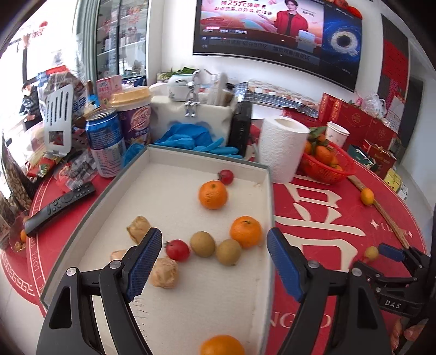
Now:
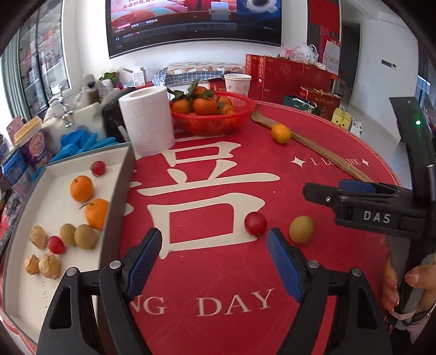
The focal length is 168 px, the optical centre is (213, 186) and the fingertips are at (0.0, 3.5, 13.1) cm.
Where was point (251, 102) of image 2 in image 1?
[353, 162]
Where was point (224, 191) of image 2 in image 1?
[335, 236]
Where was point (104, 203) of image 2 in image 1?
[257, 224]
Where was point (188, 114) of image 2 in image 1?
[310, 156]
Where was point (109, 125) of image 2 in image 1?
[237, 136]
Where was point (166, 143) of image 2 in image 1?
[290, 176]
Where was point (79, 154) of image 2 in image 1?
[201, 152]
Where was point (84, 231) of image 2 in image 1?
[234, 248]
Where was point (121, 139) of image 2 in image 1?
[243, 154]
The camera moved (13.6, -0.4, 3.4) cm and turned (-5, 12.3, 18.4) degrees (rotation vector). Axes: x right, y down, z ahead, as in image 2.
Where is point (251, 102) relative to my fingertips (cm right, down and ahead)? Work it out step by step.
Match in image 1: (353, 162)
Lens distortion: too large to triangulate
Estimated depth: about 29.0 cm
Right of the camera: about 7.3 cm
Down from the camera: about -16.4 cm
Offset = (right, down, depth) - fingertips = (7.3, -16.4, 29.0) - (0.0, 3.5, 13.1) = (7.3, -19.9, 15.9) cm
Is that point where the fingertips would close? no
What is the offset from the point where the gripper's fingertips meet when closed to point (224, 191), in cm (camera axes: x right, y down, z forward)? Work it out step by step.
Match in image 1: (335, 236)
Lens distortion: too large to triangulate
Estimated depth: about 19.9 cm
Right of the camera = (x - centre x) * depth / focal length = (224 - 213) * 19.9 / 168 = 1.3 cm
Down from the camera = (y - centre y) * depth / focal length = (191 - 186) * 19.9 / 168 = 0.6 cm
Offset = (right, down, depth) - fingertips = (1.3, 0.6, 19.9) - (0.0, 3.5, 13.1) = (1.3, -2.9, 6.8) cm
Is that point where the fingertips would close? no
